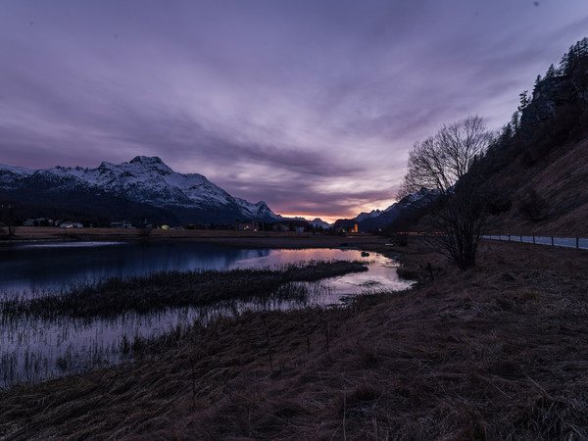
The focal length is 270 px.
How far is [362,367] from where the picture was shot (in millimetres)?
5098

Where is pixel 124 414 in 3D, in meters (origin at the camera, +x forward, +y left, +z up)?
(5.97, 3.74, -4.28)

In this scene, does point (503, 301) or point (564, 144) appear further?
point (564, 144)

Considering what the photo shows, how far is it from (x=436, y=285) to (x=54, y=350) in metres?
17.4

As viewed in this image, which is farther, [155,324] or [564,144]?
[564,144]

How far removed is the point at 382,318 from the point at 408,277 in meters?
20.2

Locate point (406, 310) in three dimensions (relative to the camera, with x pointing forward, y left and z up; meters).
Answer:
(10.01, -4.16, -3.33)

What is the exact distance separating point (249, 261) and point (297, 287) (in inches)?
928

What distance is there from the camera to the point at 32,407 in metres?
6.69

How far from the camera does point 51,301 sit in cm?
1794

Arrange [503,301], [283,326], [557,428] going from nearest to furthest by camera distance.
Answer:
[557,428] → [503,301] → [283,326]

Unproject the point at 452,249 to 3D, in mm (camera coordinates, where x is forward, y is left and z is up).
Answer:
(15961, -9366, -1711)

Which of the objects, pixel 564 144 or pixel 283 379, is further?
pixel 564 144

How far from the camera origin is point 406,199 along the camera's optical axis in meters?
16.3

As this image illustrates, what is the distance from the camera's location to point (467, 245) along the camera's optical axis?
14961 mm

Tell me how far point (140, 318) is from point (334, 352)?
1369cm

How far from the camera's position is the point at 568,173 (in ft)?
137

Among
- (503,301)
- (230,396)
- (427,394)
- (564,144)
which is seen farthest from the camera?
(564,144)

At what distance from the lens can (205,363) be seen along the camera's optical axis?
9.02 meters

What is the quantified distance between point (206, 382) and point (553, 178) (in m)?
59.8

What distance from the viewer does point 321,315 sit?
1455cm

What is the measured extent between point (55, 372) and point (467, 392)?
12208mm

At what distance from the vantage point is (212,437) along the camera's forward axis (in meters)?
3.62
